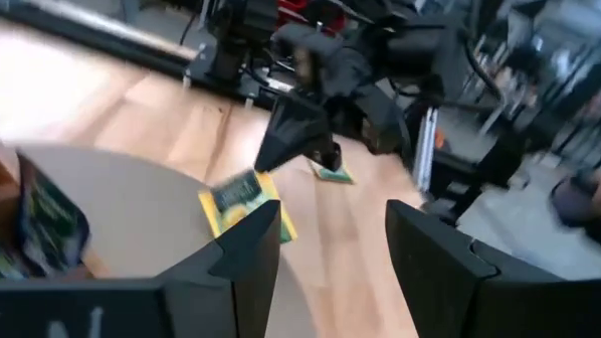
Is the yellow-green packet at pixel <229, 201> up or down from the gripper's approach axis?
Down
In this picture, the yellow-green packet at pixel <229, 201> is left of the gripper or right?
Left
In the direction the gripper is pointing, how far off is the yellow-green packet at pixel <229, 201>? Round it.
0.16 meters
